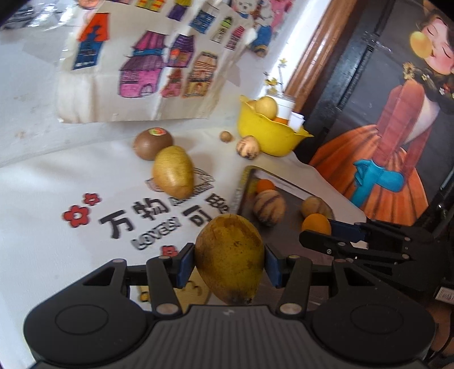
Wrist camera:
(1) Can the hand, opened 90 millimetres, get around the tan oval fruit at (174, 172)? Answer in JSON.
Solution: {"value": true}
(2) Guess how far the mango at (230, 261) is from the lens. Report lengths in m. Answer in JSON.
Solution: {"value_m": 0.125}
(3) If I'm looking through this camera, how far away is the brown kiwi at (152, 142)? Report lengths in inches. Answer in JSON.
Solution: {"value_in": 11.0}
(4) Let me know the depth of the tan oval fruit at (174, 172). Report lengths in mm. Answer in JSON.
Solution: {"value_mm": 241}
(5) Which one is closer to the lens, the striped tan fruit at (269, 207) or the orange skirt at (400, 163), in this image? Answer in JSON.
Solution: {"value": "striped tan fruit"}
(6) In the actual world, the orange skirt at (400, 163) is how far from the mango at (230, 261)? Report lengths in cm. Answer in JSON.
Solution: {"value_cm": 91.3}
